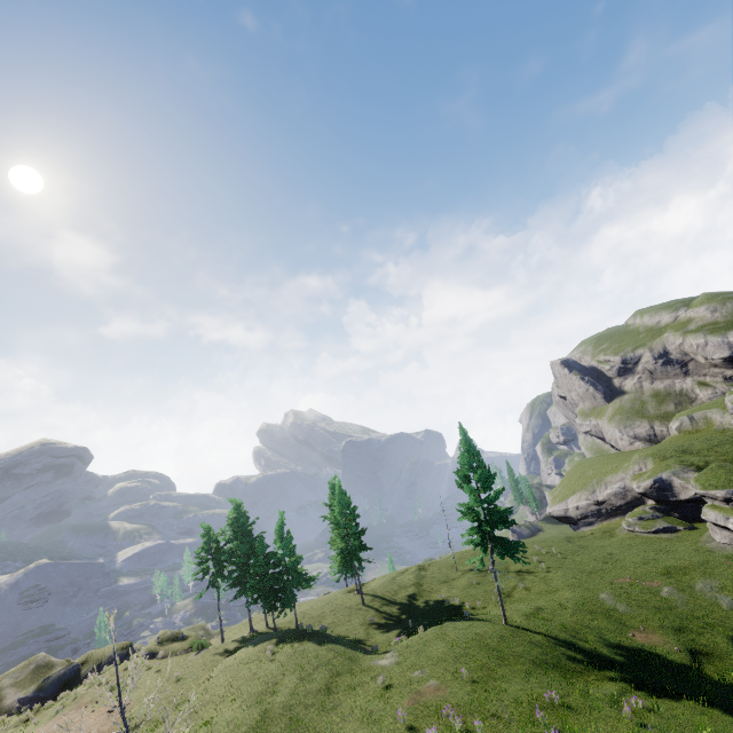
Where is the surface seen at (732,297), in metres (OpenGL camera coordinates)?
(58.97, 11.17, -59.06)

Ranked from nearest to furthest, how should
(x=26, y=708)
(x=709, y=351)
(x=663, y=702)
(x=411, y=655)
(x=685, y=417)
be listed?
(x=663, y=702) → (x=411, y=655) → (x=26, y=708) → (x=685, y=417) → (x=709, y=351)

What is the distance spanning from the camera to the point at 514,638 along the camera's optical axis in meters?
25.7

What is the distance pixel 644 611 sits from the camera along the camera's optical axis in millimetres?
27984

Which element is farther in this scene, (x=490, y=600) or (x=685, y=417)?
(x=685, y=417)

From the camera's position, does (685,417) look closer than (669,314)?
Yes

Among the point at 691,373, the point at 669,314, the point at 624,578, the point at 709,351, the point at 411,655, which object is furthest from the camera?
the point at 669,314

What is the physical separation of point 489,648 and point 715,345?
190 feet

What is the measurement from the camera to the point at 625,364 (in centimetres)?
6750

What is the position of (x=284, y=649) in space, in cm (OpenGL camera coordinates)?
(-647, -2239, -2895)

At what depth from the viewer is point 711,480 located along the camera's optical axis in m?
36.2

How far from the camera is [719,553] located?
3288cm

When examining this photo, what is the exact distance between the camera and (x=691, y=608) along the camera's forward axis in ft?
90.3

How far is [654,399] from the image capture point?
61.9m

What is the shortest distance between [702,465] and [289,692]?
157 feet

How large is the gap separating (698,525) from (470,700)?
3734cm

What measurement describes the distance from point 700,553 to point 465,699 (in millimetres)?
28843

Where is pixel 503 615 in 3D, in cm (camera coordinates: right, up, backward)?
(1049, -1909, -2809)

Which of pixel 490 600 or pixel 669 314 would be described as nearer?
pixel 490 600

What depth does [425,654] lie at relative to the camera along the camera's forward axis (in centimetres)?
2500

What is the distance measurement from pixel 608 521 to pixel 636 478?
7091 millimetres

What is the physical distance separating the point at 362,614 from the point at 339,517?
974 centimetres

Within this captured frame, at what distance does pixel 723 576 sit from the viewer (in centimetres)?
3008
